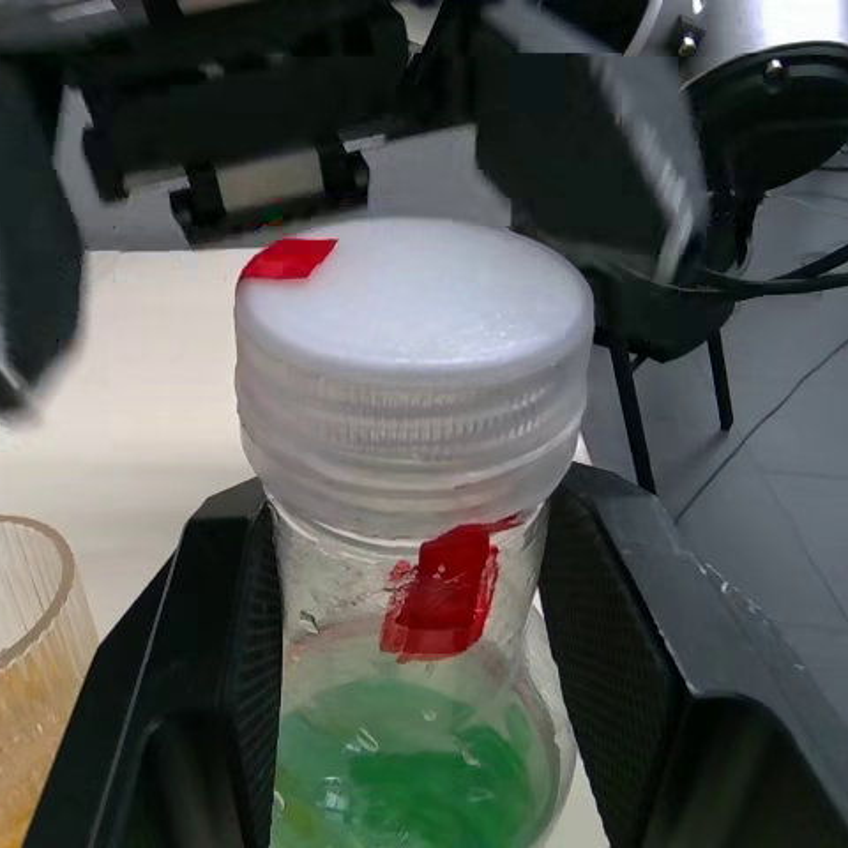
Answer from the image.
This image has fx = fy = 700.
**Question:** width of the white cap? Use a full sentence.
**Answer:** In reality, the white cap is 33 millimetres wide.

**Question:** What is the depth value of the liquid @ [387, 764]? Use a full sentence.
**Answer:** The scene depth at the liquid @ [387, 764] is 87 millimetres.

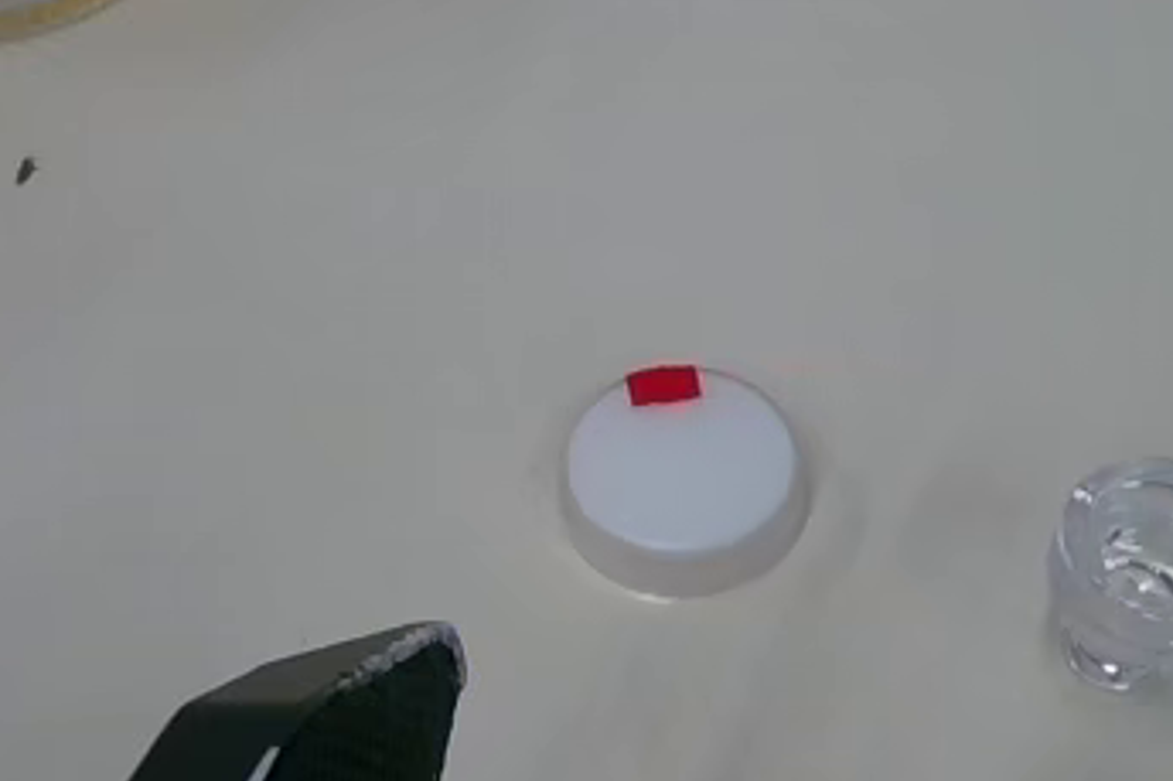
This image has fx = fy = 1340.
**Question:** What is the depth value of the white cap? Use a full sentence.
**Answer:** The scene depth at the white cap is 205 millimetres.

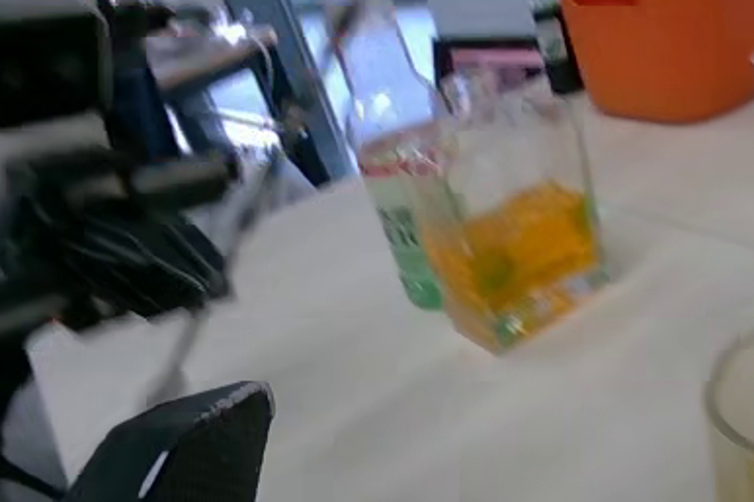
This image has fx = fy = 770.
**Question:** What is the depth value of the liquid @ [522, 262]? Use a full sentence.
**Answer:** The scene depth at the liquid @ [522, 262] is 421 millimetres.

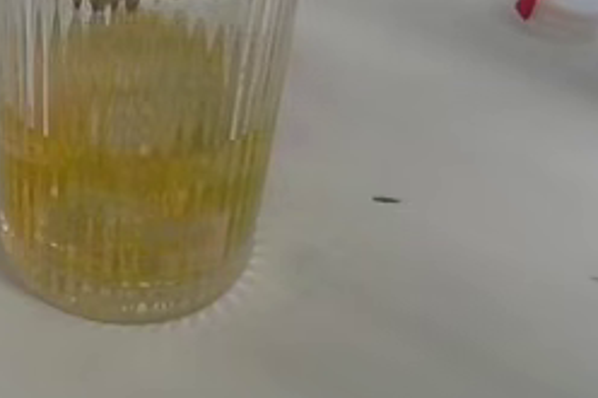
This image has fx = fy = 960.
**Question:** What is the depth value of the liquid @ [133, 184]? Use a full sentence.
**Answer:** The scene depth at the liquid @ [133, 184] is 215 millimetres.

